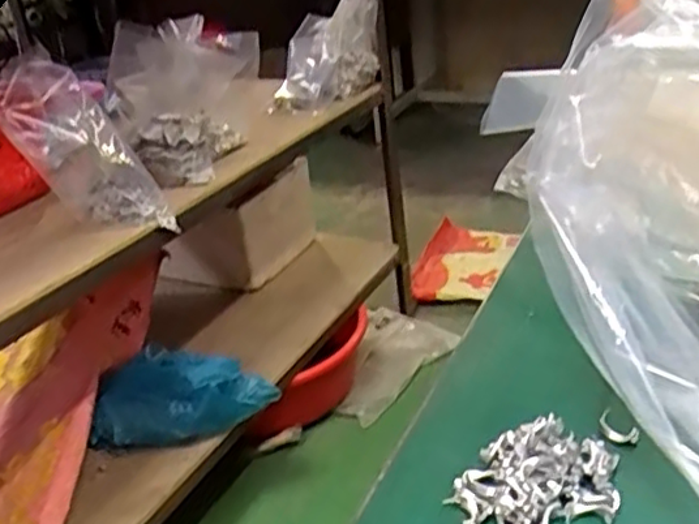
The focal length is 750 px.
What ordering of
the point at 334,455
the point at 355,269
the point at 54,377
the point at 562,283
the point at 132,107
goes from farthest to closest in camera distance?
the point at 355,269 → the point at 334,455 → the point at 54,377 → the point at 132,107 → the point at 562,283

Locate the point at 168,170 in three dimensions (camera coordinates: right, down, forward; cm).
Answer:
(-26.6, -13.6, 110.0)

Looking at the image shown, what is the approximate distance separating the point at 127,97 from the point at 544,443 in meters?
0.96

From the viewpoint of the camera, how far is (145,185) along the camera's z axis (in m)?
1.02

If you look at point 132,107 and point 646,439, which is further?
point 132,107

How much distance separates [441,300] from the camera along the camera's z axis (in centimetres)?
181.0

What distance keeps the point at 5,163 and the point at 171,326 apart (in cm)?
61.1

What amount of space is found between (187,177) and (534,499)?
88.1cm

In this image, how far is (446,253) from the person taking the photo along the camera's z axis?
2034mm

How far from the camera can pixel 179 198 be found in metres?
1.10

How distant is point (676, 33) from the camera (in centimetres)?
28.3

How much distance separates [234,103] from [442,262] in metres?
0.78

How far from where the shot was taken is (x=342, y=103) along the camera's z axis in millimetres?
1424

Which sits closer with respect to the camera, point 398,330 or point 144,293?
point 144,293

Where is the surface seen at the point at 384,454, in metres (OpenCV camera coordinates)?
(0.065, 0.360, 1.396)

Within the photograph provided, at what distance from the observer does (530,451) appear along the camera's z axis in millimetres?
335

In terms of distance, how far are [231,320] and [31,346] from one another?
1.435ft

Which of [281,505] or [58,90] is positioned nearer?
[58,90]

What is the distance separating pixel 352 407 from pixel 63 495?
612 mm

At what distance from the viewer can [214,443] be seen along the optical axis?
1140 millimetres

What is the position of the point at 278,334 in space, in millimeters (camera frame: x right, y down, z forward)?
(-149, 152, 1566)

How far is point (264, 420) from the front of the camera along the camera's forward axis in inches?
56.59

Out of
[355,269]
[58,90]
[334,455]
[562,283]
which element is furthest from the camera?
[355,269]
